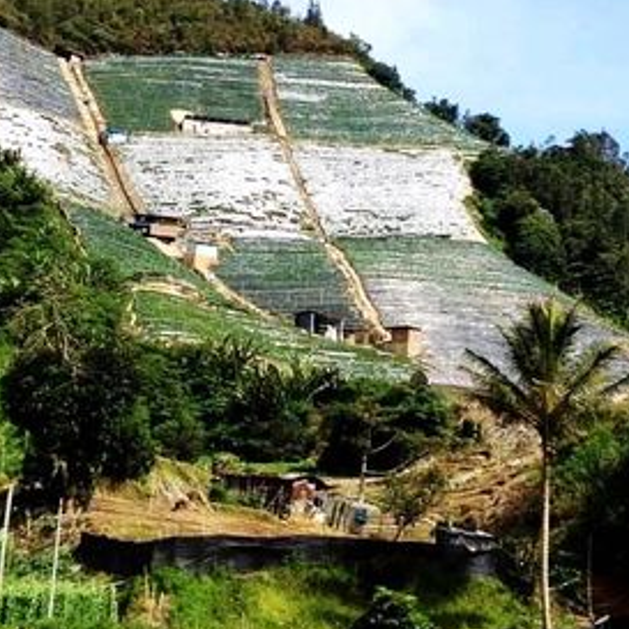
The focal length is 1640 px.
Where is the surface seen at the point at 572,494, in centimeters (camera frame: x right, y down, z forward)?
(573, 400, 3652)

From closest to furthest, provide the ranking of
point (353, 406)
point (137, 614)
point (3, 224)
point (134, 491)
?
point (137, 614), point (134, 491), point (353, 406), point (3, 224)

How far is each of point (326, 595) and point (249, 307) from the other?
150ft

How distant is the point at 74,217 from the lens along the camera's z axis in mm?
79017

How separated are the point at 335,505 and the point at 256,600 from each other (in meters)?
13.1

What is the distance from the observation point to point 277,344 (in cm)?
6282

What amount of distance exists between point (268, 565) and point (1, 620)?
493 centimetres

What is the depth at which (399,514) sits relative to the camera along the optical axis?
3637cm

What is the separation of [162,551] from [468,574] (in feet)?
18.4

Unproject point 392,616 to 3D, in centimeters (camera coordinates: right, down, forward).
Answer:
(132, 508, 2756)

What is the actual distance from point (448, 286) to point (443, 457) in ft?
117

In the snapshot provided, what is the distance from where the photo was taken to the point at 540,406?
29.6m

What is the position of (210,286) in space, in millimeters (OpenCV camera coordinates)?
(-4811, -1273, 76022)

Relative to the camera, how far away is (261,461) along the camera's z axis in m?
48.6

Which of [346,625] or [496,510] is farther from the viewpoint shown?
[496,510]

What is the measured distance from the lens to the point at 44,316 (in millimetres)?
37420

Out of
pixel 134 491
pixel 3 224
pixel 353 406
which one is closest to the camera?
pixel 134 491

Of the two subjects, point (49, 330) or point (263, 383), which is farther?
point (263, 383)

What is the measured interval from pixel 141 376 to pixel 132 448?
145 centimetres

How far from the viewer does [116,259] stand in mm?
72339

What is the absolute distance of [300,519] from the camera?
4013 centimetres

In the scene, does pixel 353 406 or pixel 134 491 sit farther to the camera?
pixel 353 406

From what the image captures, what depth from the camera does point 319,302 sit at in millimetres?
75296
